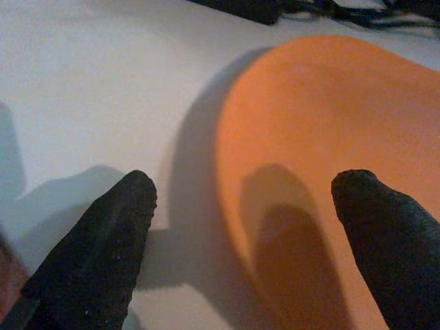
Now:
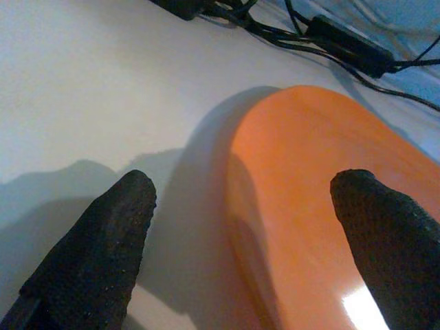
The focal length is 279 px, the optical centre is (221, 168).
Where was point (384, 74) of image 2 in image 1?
out of view
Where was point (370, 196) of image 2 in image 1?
on the gripper
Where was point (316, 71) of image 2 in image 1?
[423, 47]
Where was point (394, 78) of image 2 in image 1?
out of view
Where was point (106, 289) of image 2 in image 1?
on the gripper
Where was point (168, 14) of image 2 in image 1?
[250, 22]
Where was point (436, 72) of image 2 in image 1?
out of view
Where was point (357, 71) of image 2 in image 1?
out of view
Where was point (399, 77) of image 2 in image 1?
out of view
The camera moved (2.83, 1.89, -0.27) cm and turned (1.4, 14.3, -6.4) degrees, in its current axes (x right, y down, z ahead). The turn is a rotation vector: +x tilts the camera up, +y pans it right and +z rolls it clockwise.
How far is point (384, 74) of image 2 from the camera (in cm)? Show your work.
Match in image 1: out of view, so can't triangulate
Depth by eye ≈ 40.6 cm
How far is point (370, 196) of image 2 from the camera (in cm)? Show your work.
Match in image 1: it moves with the camera, so can't triangulate
Depth by eye ≈ 8.1 cm
